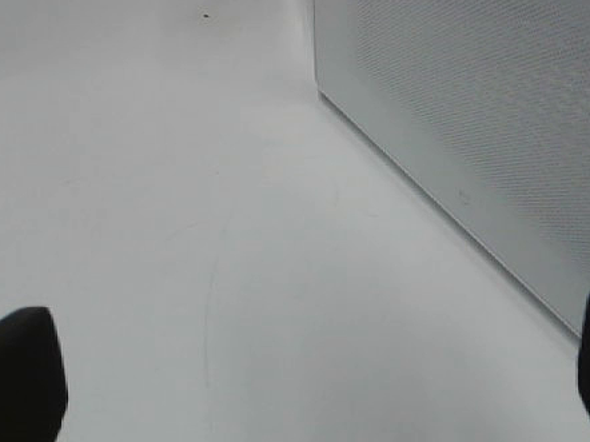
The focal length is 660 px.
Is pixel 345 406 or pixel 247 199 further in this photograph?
pixel 247 199

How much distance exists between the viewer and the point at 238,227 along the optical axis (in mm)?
463

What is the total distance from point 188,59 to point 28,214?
19.9cm

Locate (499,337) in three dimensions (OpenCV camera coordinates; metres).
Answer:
(0.124, 0.070, 0.396)

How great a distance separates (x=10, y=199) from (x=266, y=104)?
0.207 metres

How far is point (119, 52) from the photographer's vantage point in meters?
0.600

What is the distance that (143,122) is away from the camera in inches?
21.23

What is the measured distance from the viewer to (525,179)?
0.363 metres

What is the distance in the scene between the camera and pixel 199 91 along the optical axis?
22.03 inches

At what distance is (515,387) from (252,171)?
239mm

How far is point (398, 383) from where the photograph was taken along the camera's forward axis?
382 mm

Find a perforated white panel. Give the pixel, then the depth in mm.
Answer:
(539,84), 320 mm

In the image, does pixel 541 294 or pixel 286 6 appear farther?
pixel 286 6

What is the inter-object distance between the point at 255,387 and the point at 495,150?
0.195m

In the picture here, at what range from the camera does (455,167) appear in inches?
16.51

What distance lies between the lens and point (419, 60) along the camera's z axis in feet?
1.311

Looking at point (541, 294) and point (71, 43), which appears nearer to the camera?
point (541, 294)

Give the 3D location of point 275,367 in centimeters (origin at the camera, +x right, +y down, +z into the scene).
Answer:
(-1.1, 8.7, 39.3)
